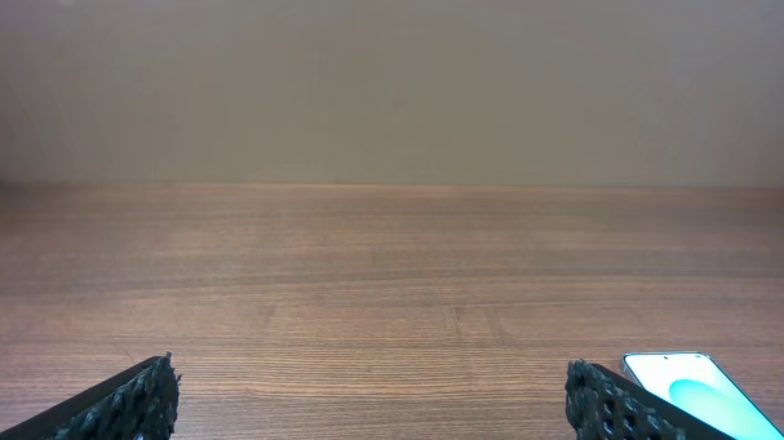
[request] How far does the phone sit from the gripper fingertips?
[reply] 12.6 inches
